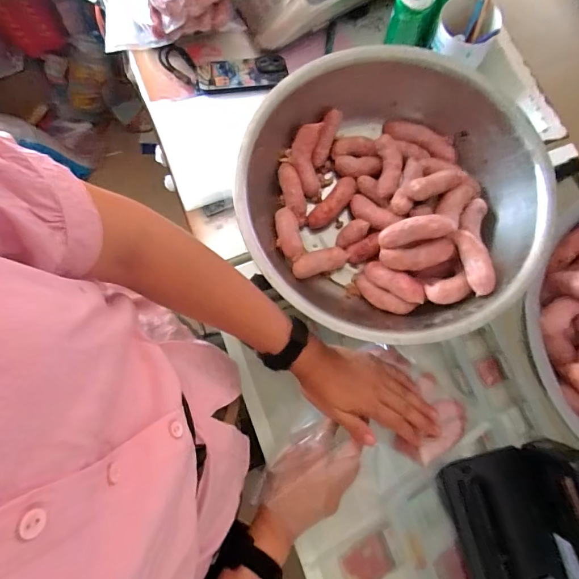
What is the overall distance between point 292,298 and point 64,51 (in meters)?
1.38

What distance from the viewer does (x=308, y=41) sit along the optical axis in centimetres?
71.9

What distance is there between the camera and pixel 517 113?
0.49 meters

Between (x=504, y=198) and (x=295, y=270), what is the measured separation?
29.4cm

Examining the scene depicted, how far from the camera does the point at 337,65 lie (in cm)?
51.3

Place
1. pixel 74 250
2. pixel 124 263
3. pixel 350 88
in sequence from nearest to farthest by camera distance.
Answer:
pixel 74 250 → pixel 124 263 → pixel 350 88

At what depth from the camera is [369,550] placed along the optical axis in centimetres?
59.9

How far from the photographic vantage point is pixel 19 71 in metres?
1.28

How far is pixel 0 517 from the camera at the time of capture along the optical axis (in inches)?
5.99

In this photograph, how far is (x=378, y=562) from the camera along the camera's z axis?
59.8 cm

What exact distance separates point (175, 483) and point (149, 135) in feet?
5.18

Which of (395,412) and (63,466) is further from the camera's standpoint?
(395,412)

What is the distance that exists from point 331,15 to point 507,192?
0.45 metres

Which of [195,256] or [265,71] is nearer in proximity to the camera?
[195,256]

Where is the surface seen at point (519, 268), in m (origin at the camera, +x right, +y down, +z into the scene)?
(0.272, -0.025, 0.466)

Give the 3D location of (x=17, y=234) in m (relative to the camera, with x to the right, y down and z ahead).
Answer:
(-0.151, -0.030, 0.219)

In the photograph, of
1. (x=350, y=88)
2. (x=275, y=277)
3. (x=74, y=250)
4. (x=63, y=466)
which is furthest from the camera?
(x=350, y=88)

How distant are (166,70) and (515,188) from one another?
60.9 centimetres

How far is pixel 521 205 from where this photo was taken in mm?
498

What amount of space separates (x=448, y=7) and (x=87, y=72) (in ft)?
4.11

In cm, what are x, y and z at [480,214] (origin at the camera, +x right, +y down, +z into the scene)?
(25.6, -10.1, 52.9)

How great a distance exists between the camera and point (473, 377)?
88.4 centimetres

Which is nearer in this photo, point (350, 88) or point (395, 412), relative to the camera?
point (395, 412)
